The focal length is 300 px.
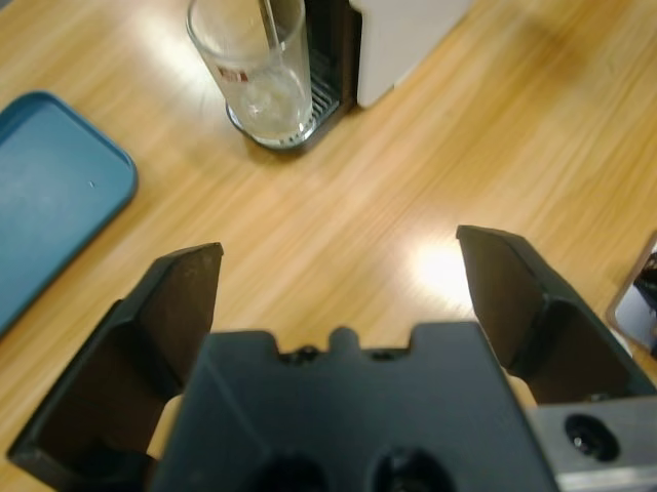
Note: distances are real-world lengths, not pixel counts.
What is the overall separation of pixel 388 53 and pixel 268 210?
162 millimetres

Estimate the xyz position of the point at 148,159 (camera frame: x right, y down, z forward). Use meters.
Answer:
(-0.174, -0.099, 0.283)

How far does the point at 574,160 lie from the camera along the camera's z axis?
0.926ft

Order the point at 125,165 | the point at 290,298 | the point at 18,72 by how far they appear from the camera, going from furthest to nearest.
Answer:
1. the point at 18,72
2. the point at 125,165
3. the point at 290,298

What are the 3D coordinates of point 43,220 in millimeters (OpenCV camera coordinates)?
(-261, -40, 268)

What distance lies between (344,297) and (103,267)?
20.9cm

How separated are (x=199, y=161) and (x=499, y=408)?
1.000 ft

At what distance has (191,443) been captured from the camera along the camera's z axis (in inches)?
1.69

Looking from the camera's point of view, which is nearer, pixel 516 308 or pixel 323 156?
pixel 516 308

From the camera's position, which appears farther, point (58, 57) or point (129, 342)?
point (58, 57)

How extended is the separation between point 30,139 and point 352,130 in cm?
31.1

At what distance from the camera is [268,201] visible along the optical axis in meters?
0.274

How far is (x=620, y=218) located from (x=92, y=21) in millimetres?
570

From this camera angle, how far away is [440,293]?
0.256m

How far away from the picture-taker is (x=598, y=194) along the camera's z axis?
27.5 cm

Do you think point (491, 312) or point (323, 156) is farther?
point (323, 156)

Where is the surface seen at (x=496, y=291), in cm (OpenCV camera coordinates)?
(5.0, 0.8, 9.4)

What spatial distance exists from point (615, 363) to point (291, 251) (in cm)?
22.8

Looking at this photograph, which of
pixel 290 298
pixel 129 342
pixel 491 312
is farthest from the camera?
pixel 290 298

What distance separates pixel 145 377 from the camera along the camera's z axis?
78mm

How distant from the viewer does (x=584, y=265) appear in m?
0.260

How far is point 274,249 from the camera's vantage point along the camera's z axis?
265 mm

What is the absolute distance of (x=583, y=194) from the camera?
275 millimetres
